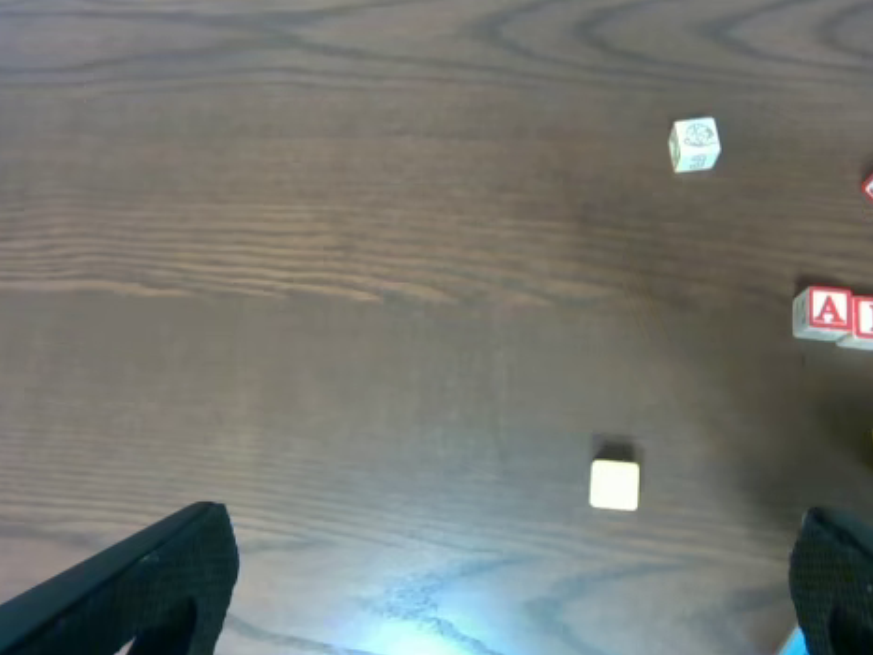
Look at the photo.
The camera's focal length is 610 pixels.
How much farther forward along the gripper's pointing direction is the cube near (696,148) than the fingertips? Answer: 0.395 metres
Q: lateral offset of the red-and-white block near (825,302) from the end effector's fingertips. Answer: right by 0.218 metres
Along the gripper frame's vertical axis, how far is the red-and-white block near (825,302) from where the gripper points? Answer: down by 0.099 metres
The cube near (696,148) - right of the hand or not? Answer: yes
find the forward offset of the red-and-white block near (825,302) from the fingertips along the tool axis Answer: 0.308 metres
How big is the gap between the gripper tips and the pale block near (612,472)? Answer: 0.319 metres
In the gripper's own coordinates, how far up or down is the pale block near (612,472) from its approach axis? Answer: down by 0.193 metres
